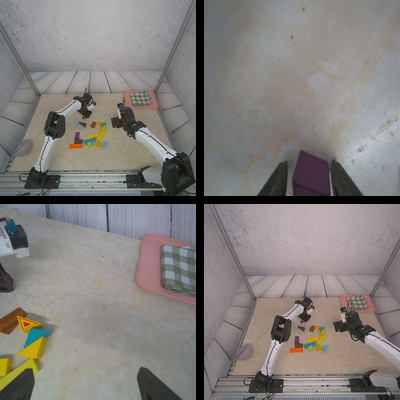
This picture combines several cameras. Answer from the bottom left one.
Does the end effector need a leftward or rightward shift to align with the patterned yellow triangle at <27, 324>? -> Left
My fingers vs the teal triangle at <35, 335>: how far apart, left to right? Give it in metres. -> 0.11 metres left
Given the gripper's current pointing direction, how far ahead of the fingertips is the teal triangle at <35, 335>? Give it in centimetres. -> Approx. 12 centimetres
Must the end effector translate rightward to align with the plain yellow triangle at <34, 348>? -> No
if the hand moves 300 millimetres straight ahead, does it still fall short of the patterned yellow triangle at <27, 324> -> No
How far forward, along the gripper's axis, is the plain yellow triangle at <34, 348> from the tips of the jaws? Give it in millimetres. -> Approx. 100 millimetres
